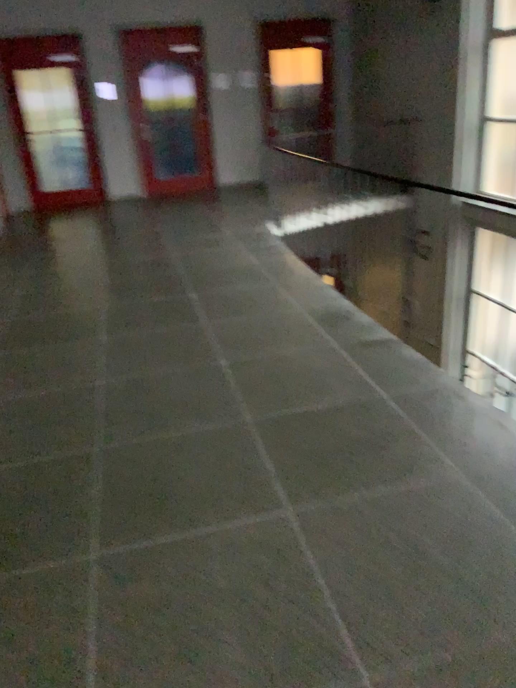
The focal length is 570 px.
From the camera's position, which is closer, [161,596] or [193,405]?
[161,596]

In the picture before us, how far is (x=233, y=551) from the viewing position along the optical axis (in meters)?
1.90

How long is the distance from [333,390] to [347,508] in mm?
919

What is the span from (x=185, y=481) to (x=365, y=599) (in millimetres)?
864

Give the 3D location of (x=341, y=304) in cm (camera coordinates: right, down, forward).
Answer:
(60, -23, 408)

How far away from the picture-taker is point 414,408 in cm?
268

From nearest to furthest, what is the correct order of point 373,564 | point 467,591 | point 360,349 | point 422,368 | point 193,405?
1. point 467,591
2. point 373,564
3. point 193,405
4. point 422,368
5. point 360,349

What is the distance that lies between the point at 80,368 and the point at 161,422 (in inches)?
34.8

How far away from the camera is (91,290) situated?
472cm

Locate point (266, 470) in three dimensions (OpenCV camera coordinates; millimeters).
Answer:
(37, 538, 2303)

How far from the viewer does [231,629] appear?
5.31ft

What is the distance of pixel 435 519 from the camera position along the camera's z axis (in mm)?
1980

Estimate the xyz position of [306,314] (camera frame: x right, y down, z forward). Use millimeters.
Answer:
(339, -151, 3922)

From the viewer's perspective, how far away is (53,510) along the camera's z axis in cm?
216

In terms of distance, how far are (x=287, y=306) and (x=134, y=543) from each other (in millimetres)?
2405

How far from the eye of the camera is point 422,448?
2377mm

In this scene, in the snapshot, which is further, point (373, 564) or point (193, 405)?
point (193, 405)

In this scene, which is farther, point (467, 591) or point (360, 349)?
point (360, 349)

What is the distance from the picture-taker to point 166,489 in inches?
87.9

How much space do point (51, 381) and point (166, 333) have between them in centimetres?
83

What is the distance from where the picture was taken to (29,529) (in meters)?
2.08

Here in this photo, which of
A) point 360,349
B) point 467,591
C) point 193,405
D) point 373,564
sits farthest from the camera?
point 360,349

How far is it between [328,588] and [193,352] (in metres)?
1.93
